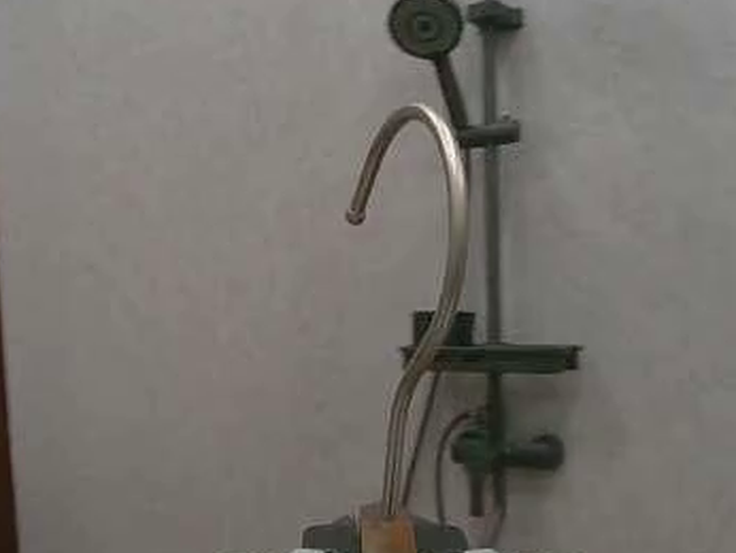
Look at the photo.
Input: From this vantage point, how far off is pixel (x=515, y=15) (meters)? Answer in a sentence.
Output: The z-distance from the camera to pixel (x=515, y=15) is 1.423 meters.
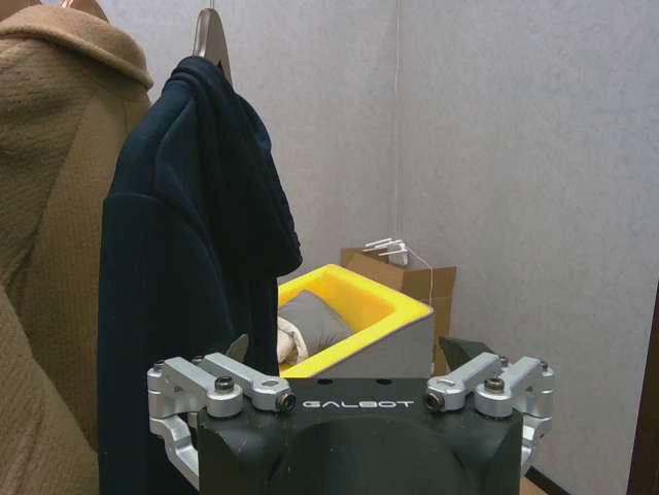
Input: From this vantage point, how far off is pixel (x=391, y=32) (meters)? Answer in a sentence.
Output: The z-distance from the camera to pixel (x=391, y=32) is 2.213 meters.
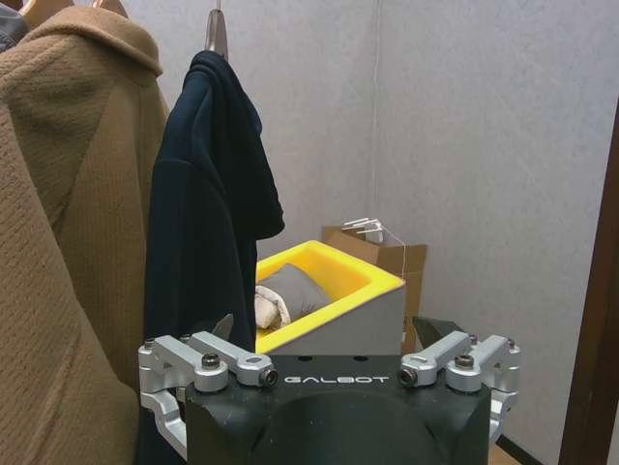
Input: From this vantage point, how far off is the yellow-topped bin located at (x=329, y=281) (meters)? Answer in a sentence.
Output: The z-distance from the camera to the yellow-topped bin located at (x=329, y=281) is 1.814 meters.
